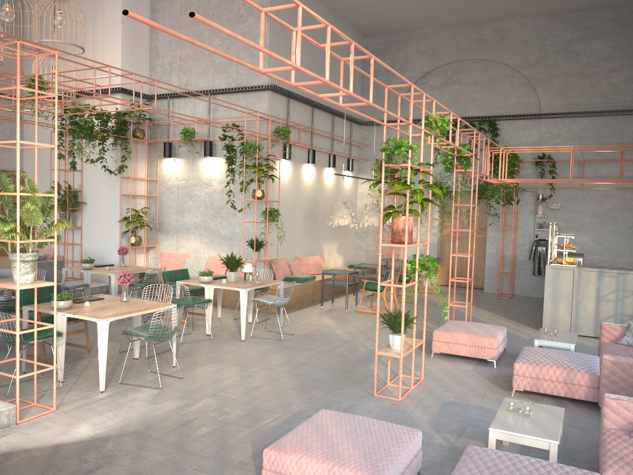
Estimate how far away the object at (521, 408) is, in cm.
469.1
